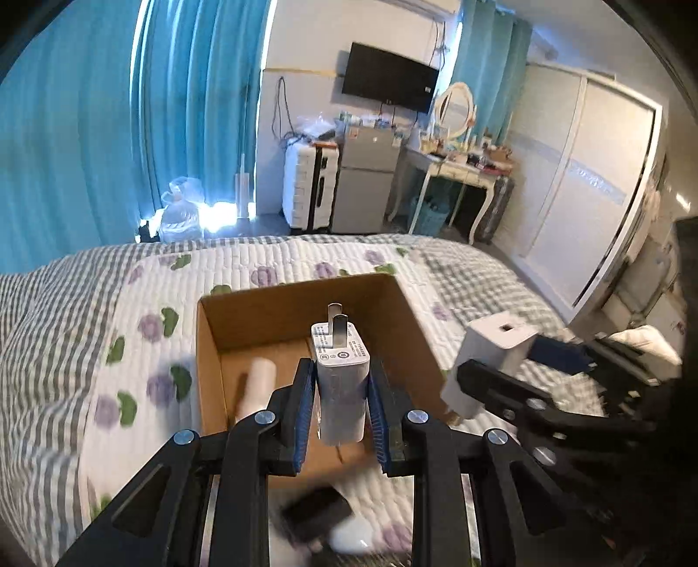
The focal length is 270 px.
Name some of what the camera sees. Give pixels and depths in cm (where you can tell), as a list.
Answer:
- quilt (144, 349): 28.3 cm
- open cardboard box (210, 349)
- black adapter (314, 510): 20.9 cm
- white cylinder (258, 384): 27.0 cm
- slim white plug charger (340, 384): 10.9 cm

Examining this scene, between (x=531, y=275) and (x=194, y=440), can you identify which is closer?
(x=194, y=440)

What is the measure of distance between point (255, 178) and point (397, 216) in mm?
1221

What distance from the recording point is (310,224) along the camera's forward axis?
69.80 inches

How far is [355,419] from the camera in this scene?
11.8 centimetres

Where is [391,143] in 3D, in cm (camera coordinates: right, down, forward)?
(34.6, -102.0, 153.4)

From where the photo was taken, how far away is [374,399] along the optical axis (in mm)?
96

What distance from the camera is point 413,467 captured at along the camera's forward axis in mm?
66

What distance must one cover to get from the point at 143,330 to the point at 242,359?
0.502ft

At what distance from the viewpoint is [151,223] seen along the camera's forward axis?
1445mm

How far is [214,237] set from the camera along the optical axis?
69.32 inches

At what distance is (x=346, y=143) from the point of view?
145.6cm

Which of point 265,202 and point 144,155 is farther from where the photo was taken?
point 265,202

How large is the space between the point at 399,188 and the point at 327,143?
2.663 feet

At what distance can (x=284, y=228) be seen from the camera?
1.925m

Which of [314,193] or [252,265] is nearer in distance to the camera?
[252,265]

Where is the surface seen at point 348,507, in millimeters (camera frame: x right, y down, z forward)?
(10, 218, 218)

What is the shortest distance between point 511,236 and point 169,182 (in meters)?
2.903
